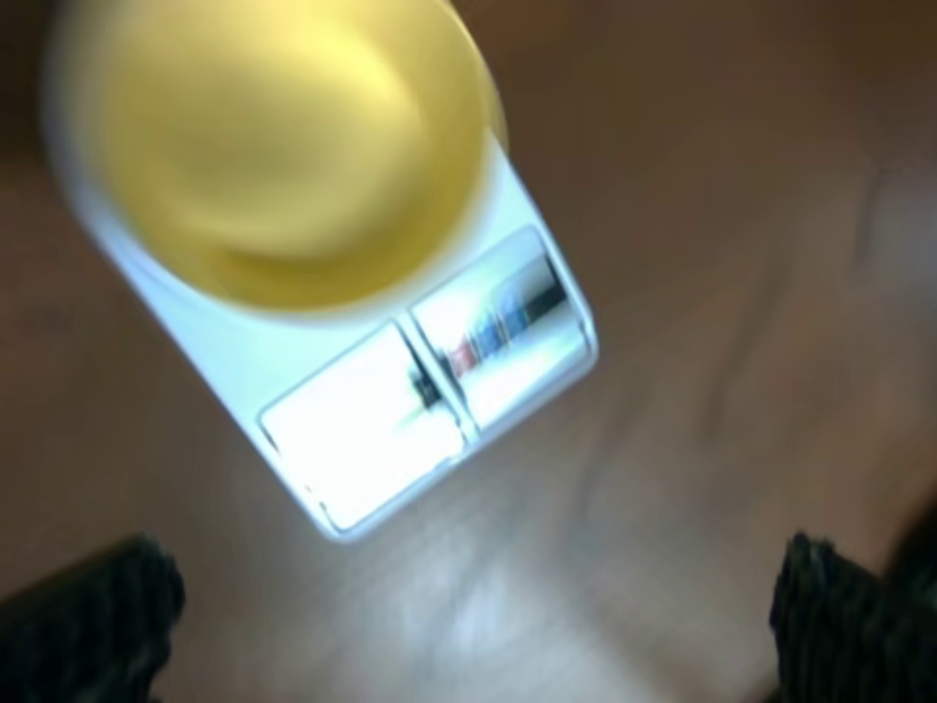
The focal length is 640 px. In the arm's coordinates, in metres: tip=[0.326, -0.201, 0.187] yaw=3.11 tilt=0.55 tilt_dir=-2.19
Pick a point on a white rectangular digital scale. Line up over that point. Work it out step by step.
White rectangular digital scale: at (369, 391)
Spot straight below the gripper: (341, 431)
Offset right in the image ≈ 0.011 m
Offset up in the image ≈ 0.016 m
Image right, in the arm's axes = (cos(yaw), sin(yaw)) = (cos(3.11), sin(3.11)) = (-1.000, 0.032)
Image up, in the arm's axes = (-sin(yaw), cos(yaw)) = (-0.032, -1.000)
Move = offset right × image right + offset up × image up = 0.011 × (-1.000, 0.032) + 0.016 × (-0.032, -1.000) = (-0.012, -0.016) m
New position = tip + move = (0.326, -0.201) + (-0.012, -0.016) = (0.314, -0.217) m
Length of the move = √((-0.012)² + (-0.016)²) = 0.02000 m
Lined up before moving (within 0.02 m)? 0.02000 ≥ 0.02, so no
